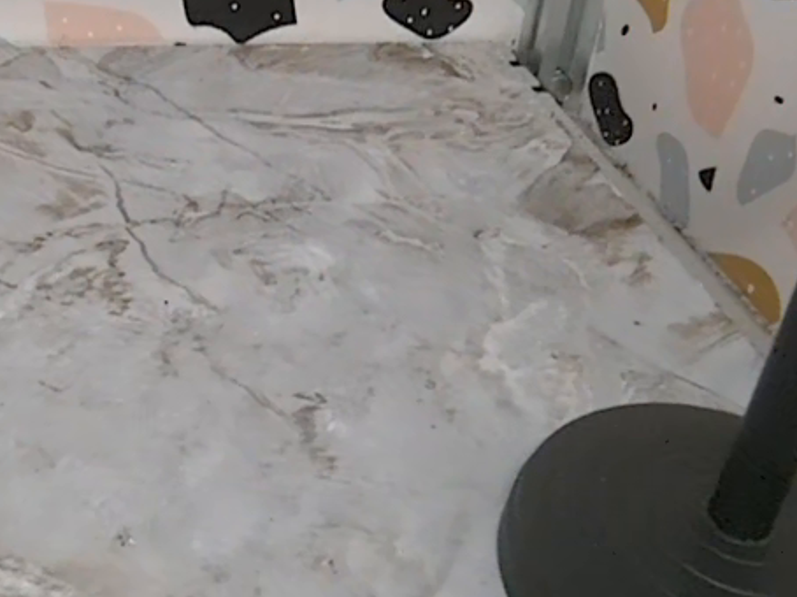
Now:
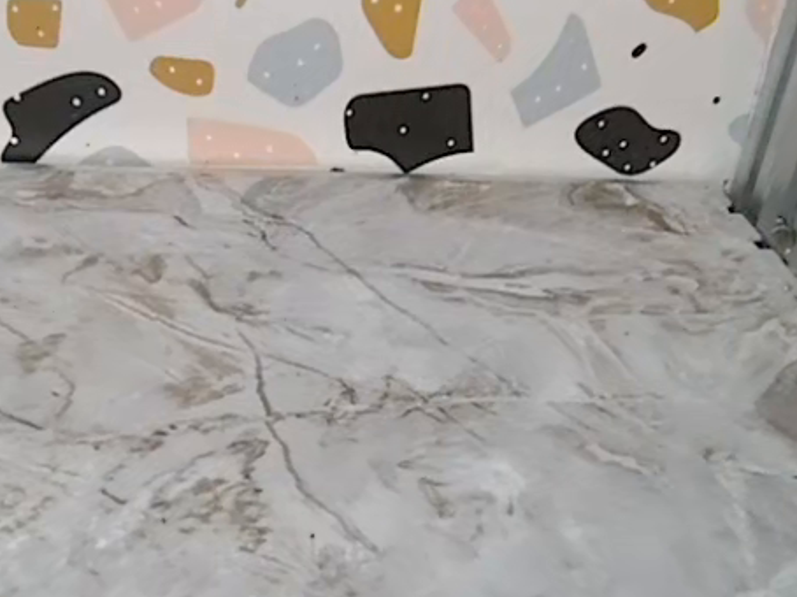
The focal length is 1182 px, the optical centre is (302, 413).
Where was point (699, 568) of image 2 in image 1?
[465, 308]
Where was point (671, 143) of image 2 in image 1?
[464, 9]
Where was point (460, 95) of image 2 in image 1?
out of view
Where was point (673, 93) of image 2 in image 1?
out of view
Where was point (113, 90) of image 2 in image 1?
out of view
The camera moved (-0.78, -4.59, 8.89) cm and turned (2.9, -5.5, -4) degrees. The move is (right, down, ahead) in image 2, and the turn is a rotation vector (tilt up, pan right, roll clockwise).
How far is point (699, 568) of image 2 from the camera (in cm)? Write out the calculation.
Match in image 1: (465, 308)
Lens distortion: small, but non-square pixels can throw off triangulation
Depth ≈ 30.9 cm
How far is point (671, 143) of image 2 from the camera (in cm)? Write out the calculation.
Match in image 1: (464, 9)
Lens distortion: small, but non-square pixels can throw off triangulation
Depth ≈ 53.1 cm
